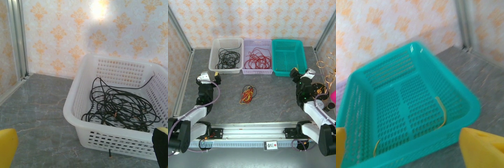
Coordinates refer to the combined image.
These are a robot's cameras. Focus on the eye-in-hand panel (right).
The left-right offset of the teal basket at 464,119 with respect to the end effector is 8.0 cm right.
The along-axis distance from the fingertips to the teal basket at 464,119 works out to 7.1 cm.
